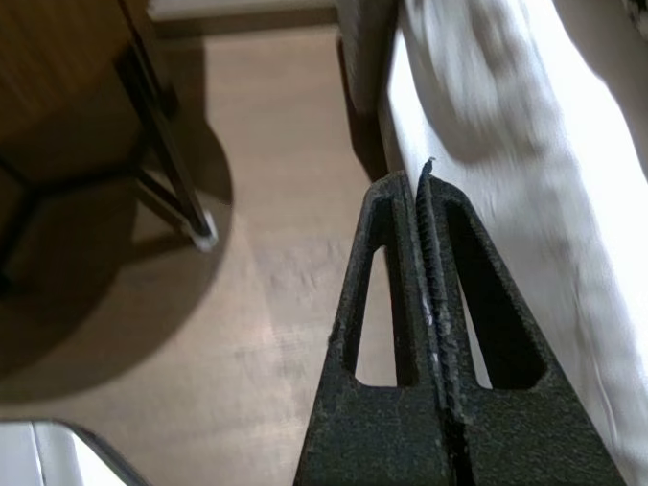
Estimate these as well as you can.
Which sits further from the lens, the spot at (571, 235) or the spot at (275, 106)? The spot at (275, 106).
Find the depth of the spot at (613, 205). It's roughly 262 mm from the lens.
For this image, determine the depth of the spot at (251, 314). I'd estimate 800 mm.
